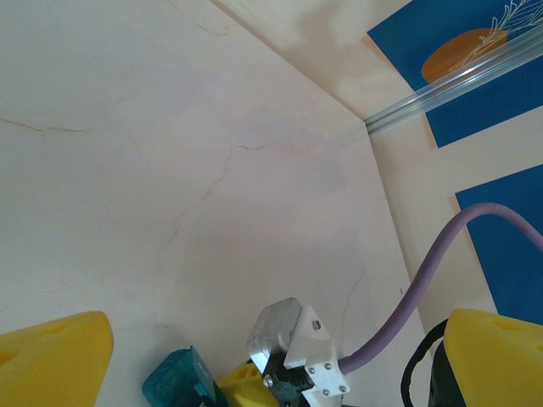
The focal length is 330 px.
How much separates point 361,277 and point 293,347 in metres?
0.378

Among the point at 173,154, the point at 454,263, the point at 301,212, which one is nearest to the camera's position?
the point at 173,154

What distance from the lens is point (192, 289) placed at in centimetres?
28.4

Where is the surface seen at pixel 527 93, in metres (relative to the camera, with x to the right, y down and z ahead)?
(0.516, -0.221, 0.667)

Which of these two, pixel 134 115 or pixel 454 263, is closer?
pixel 134 115

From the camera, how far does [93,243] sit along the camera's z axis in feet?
0.773

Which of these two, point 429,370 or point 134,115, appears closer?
point 134,115

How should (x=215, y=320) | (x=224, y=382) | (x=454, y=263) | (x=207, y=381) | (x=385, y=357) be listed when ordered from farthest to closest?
(x=454, y=263) > (x=385, y=357) > (x=215, y=320) > (x=224, y=382) > (x=207, y=381)

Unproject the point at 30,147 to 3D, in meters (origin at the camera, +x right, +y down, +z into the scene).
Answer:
(-0.165, -0.038, 0.226)

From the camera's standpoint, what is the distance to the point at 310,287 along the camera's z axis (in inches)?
16.26

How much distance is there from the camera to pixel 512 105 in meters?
0.680

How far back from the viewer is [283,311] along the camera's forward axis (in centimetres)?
19.5

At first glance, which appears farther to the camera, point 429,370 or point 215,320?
point 429,370

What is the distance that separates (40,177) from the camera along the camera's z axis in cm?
22.4

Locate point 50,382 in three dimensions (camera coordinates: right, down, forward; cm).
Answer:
(-4.7, 3.8, 7.1)

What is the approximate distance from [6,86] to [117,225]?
12.0 centimetres

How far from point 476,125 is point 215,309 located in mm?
701

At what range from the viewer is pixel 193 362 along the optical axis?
231 mm

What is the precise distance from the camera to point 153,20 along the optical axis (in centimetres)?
36.5

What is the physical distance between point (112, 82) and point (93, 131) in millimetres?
59

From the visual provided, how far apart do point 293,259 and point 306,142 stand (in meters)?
0.221

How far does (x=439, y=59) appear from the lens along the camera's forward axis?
69.6cm

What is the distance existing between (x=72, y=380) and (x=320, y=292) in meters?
0.372
